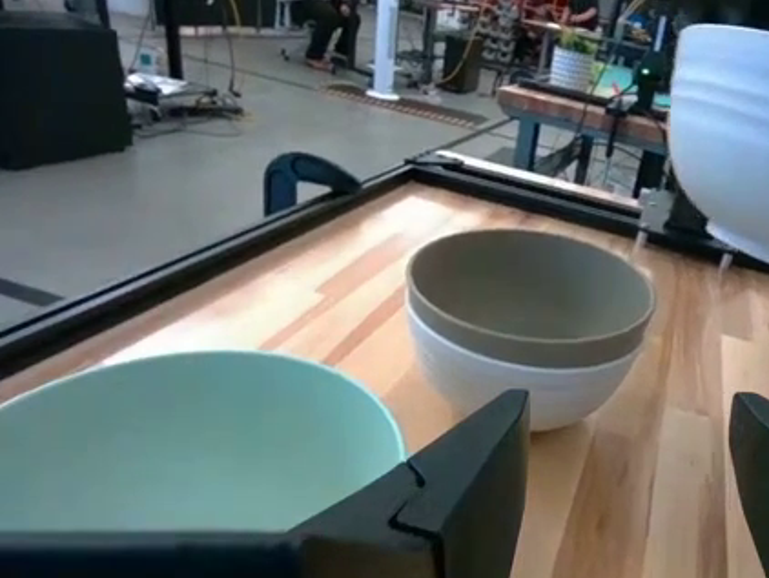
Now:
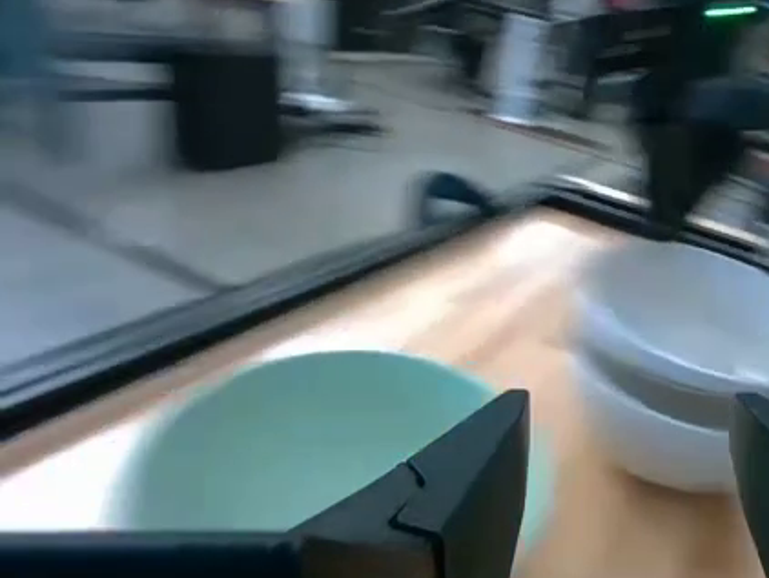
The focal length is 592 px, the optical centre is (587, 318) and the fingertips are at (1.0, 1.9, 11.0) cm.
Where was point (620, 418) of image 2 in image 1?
[471, 373]
